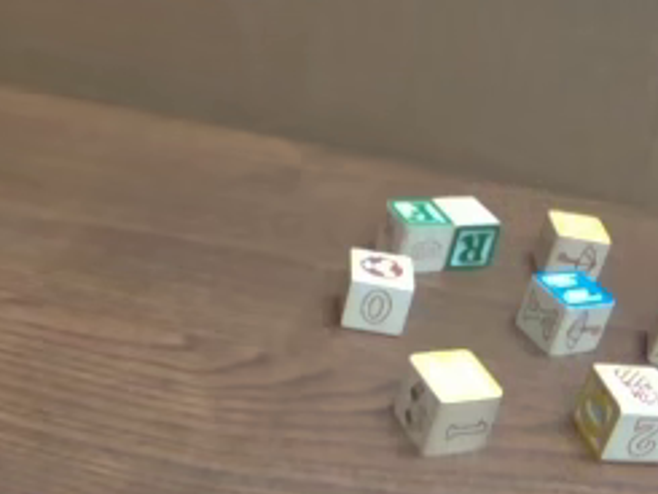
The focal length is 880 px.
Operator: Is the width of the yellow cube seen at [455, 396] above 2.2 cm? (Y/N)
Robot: Y
